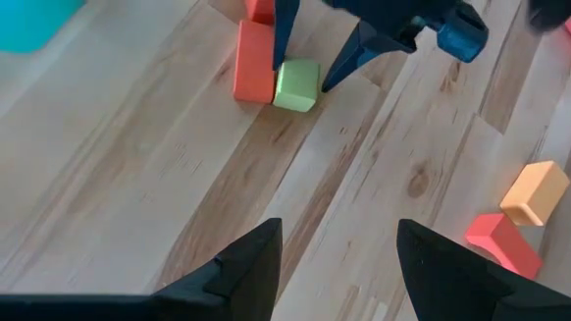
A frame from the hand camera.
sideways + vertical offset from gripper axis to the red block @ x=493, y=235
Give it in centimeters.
right 14.1 centimeters, down 8.1 centimeters
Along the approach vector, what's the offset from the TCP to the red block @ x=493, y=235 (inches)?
approx. 5.6 inches
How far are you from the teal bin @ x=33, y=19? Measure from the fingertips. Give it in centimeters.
approx. 23.5 centimeters
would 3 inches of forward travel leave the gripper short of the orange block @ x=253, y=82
yes
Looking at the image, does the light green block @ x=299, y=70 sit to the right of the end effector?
no
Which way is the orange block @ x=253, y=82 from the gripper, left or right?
left
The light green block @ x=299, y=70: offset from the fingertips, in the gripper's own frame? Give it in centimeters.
left 2.3 centimeters, up 5.1 centimeters, forward 15.6 centimeters
